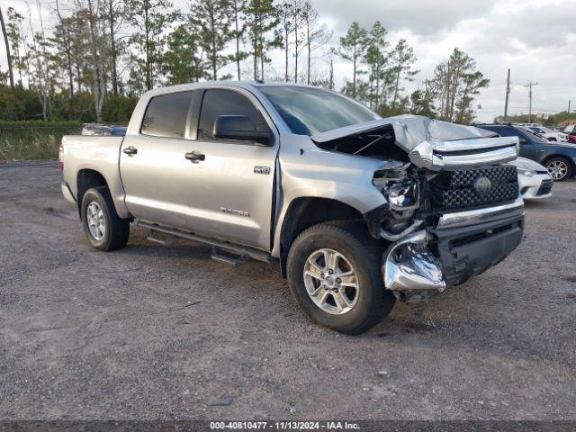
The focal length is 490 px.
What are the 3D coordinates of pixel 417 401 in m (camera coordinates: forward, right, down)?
(2.74, 0.72, 1.04)

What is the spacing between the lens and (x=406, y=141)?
3301mm

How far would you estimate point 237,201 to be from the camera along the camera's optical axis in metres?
4.13

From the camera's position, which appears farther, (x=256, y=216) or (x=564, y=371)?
(x=256, y=216)

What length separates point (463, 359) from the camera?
10.5 ft

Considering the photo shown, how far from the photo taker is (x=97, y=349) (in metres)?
3.36

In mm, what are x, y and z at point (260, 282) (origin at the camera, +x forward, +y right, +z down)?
(4809, -269, 649)

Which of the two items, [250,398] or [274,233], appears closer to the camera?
[250,398]

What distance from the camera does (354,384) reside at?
9.58 feet

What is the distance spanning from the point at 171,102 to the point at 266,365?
10.0 feet

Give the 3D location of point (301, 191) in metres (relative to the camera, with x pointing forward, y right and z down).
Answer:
(3.63, 0.10, -0.18)

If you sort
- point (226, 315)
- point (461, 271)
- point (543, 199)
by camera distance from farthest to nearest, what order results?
point (543, 199), point (226, 315), point (461, 271)

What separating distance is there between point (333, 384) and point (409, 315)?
1.26 m

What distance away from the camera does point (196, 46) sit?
36469 millimetres

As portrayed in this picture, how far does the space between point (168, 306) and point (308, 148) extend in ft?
5.90

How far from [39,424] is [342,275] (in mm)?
2045

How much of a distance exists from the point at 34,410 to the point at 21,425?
5.0 inches

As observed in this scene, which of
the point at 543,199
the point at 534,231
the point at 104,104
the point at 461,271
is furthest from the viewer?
the point at 104,104

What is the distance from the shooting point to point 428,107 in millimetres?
46781

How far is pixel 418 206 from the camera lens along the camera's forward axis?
3.32 m

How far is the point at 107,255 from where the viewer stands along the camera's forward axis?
230 inches

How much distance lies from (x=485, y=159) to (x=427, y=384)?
1.65m

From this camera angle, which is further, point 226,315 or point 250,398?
point 226,315
